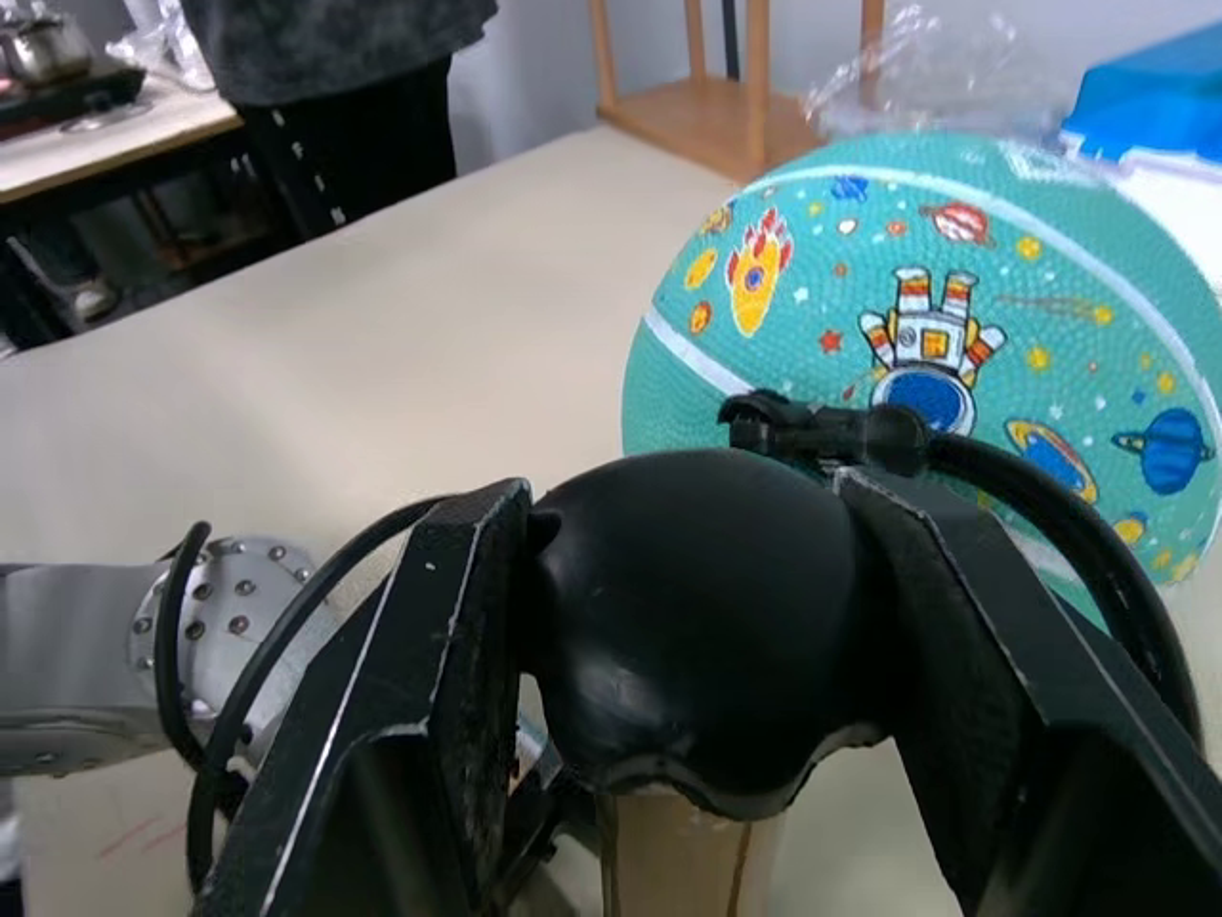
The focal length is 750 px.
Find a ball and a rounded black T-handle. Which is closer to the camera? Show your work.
Ball: at (961, 277), depth ≈ 17.4 cm
Rounded black T-handle: at (701, 654), depth ≈ 7.2 cm
Comparison: 7.2 < 17.4
Closer to the camera: rounded black T-handle
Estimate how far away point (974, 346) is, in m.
0.17
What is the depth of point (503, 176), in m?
0.81
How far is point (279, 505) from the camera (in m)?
0.40
